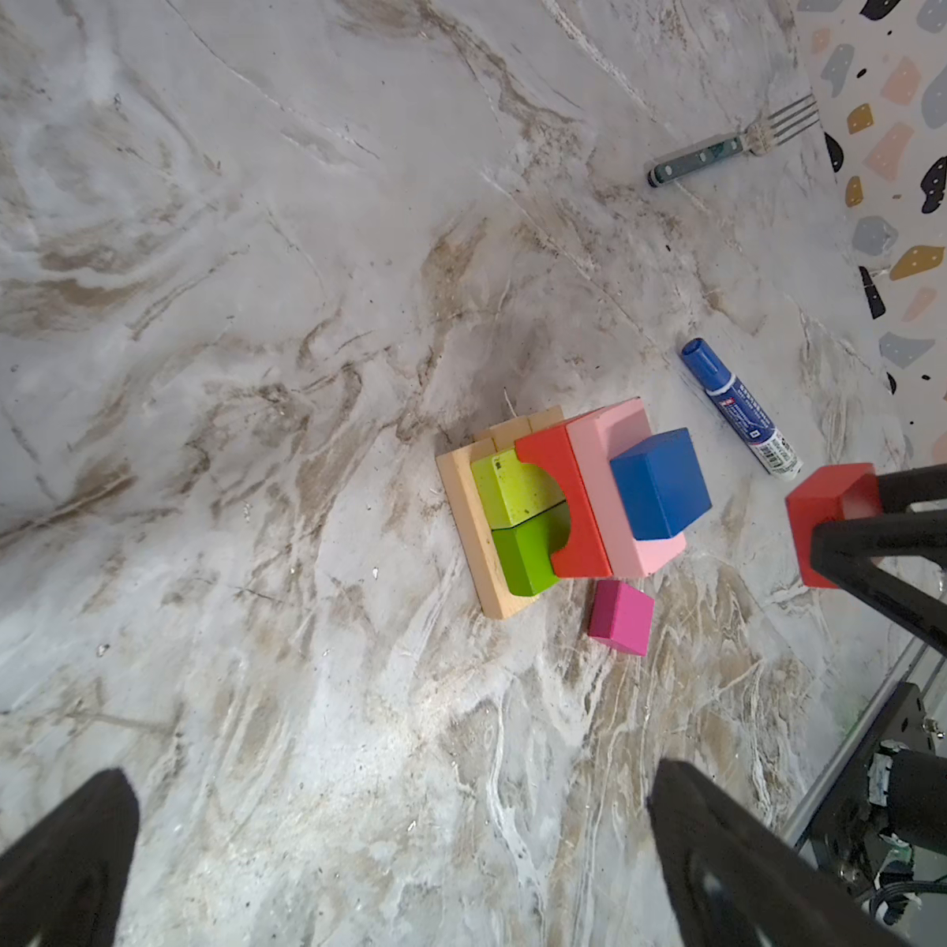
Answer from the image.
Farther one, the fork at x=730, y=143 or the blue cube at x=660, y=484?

The fork sits farther back.

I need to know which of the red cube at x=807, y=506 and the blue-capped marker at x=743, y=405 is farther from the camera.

It would be the blue-capped marker.

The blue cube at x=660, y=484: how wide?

1.3 inches or so.

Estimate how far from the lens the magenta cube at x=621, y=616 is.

The depth is 11.0 inches.

